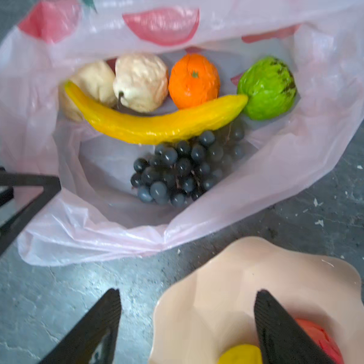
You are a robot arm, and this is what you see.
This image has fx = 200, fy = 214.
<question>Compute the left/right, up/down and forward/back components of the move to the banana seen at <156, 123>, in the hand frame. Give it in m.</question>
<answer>left 0.037; up 0.035; forward 0.194</answer>
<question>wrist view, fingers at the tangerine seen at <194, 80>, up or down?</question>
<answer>up</answer>
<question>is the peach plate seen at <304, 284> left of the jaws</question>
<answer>No</answer>
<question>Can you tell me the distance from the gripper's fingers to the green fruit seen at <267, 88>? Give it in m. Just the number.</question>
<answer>0.213</answer>
